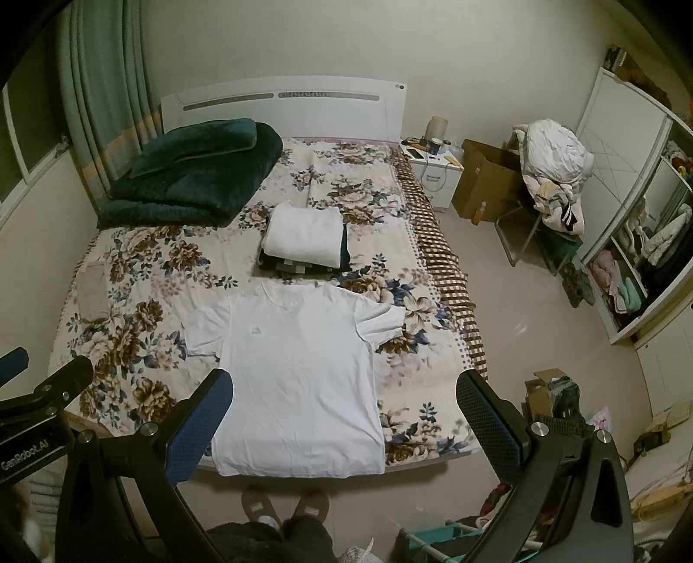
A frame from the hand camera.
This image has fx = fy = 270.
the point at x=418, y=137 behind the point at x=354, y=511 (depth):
102.1 cm.
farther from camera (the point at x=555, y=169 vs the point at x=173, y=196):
The point at x=555, y=169.
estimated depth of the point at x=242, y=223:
107.1 cm.
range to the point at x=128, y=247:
95.7 cm.
